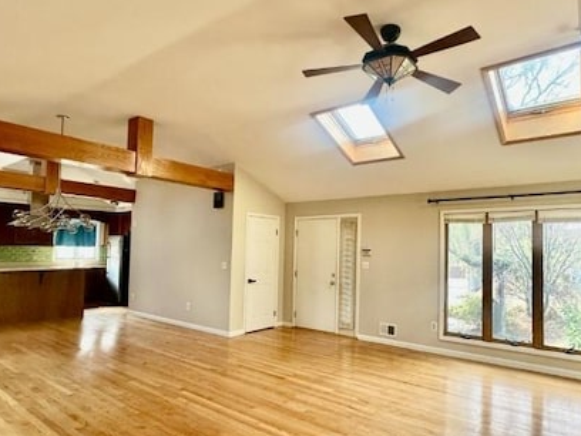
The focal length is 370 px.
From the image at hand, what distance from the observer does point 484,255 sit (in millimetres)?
4730

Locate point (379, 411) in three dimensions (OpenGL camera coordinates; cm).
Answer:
(81, -172, -317)

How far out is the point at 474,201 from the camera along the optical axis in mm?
4851

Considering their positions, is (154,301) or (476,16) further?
(154,301)

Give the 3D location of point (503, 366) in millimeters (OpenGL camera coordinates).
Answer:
(2713, -1892, -4355)

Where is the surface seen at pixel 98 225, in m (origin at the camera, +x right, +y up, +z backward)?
(-4.84, -0.25, -10.38)

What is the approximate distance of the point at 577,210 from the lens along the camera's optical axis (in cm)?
406

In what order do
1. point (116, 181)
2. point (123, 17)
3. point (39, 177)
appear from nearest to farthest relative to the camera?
point (123, 17) → point (39, 177) → point (116, 181)

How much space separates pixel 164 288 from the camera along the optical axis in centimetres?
742

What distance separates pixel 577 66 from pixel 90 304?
10.2 meters

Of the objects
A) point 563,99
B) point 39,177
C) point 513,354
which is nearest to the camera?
point 563,99

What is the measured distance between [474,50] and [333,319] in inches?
183

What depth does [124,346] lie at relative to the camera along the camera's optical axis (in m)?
5.48

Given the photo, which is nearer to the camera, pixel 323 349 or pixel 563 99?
pixel 563 99

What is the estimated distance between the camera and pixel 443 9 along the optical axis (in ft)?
8.53

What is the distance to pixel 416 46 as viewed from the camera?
303 cm

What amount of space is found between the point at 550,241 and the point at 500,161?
1.18m

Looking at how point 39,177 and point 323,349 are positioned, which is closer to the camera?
point 323,349

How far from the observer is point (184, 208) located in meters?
7.21

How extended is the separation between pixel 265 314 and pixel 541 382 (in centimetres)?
436

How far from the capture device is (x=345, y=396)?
11.6 ft

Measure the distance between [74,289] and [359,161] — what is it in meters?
6.19

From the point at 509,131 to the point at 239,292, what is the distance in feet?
15.0
